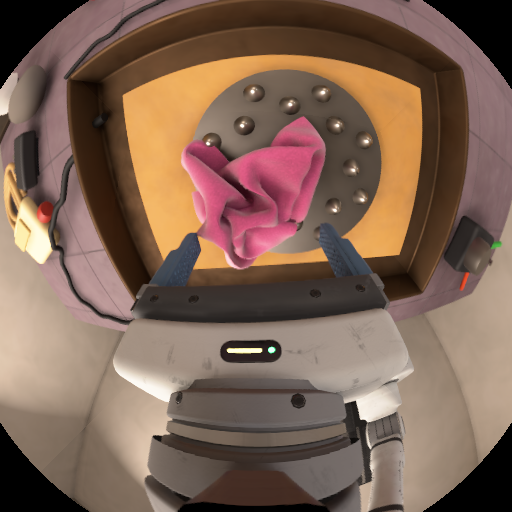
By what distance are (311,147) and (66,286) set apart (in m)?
0.72

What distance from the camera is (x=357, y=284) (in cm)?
7.1

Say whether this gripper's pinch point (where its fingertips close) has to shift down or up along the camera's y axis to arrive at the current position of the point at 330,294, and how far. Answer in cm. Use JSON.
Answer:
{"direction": "down", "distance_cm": 3.3}

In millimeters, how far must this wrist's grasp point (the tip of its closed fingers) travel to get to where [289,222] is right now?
44

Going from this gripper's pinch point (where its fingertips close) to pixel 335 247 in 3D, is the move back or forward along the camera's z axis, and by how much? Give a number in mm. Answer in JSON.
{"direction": "back", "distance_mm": 41}

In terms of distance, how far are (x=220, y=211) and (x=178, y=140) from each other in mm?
122

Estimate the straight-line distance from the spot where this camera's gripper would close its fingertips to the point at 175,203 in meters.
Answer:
0.13

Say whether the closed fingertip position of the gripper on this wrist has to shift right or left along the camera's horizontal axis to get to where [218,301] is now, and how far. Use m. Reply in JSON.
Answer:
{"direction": "left", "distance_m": 0.017}

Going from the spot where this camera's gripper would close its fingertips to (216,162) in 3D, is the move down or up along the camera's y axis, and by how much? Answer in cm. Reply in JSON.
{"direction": "up", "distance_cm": 7.7}

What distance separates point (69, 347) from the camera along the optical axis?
0.95 meters

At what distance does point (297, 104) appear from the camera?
0.433 feet

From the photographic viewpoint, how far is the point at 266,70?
125 mm

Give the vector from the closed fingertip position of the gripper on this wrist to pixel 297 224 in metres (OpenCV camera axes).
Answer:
(0.045, -0.018, 0.041)

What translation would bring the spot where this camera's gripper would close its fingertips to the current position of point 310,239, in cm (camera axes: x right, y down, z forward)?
(6.8, -0.4, 6.5)

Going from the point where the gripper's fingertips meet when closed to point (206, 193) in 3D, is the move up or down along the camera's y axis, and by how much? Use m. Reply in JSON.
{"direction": "up", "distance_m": 0.032}

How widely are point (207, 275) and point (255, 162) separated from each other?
0.668ft

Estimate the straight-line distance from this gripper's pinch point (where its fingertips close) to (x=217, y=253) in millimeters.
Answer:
113

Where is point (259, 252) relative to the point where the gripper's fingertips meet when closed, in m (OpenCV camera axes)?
(0.002, 0.013, 0.044)

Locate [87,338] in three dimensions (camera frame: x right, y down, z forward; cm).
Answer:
(-178.8, 87.5, 122.5)

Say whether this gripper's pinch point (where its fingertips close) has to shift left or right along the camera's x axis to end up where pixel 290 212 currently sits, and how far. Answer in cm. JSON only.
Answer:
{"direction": "right", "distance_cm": 3.2}
